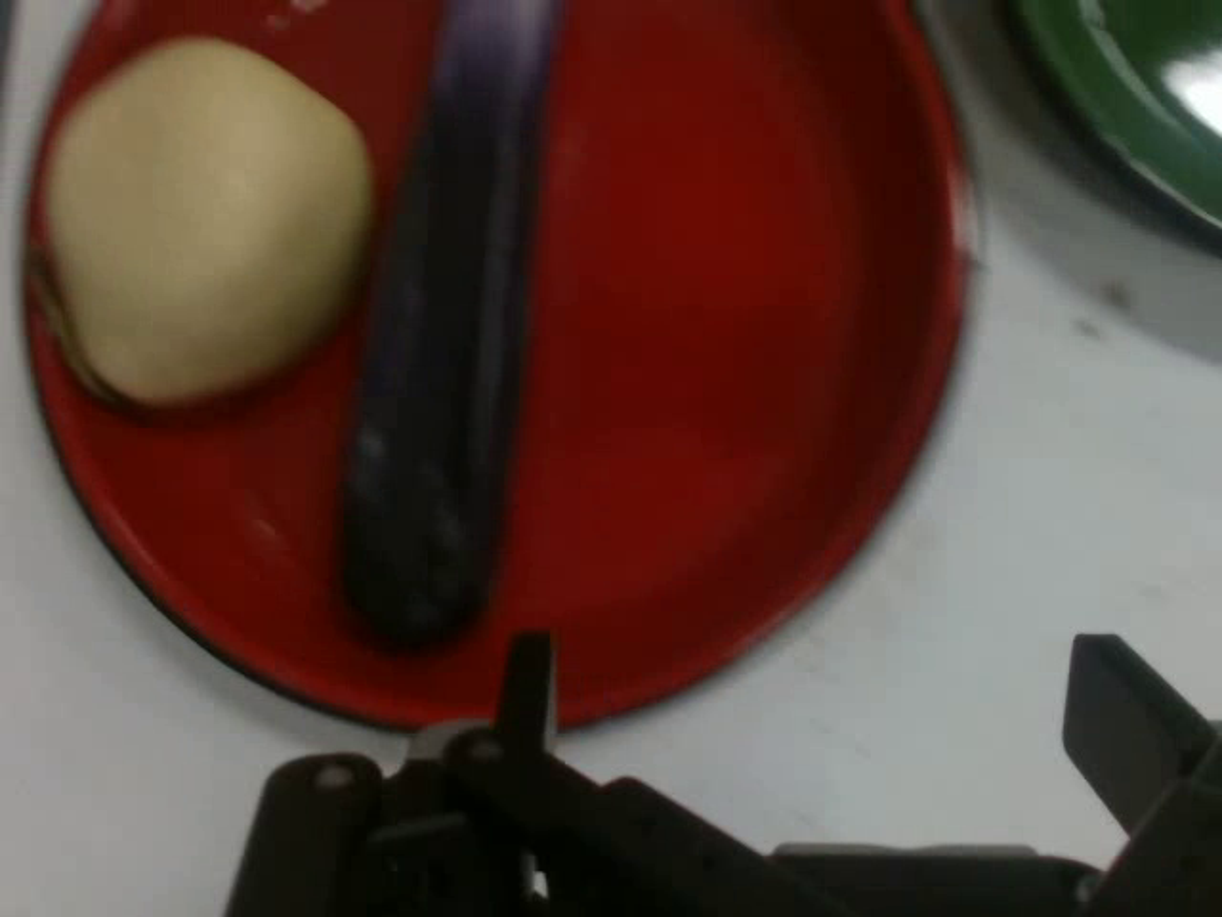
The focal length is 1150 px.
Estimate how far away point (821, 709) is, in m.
0.30
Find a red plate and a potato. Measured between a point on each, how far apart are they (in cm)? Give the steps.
Red plate: at (753, 258), depth: about 31.1 cm
Potato: at (210, 186), depth: about 27.7 cm
Offset across the image: about 13.4 cm
Depth offset = 31.1 - 27.7 = 3.4 cm
Straight-line distance = sqrt(offset across the image^2 + depth offset^2) = sqrt(13.4^2 + 3.4^2) = 13.8 cm
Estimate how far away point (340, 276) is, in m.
0.31
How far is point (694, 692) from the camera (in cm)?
30.8
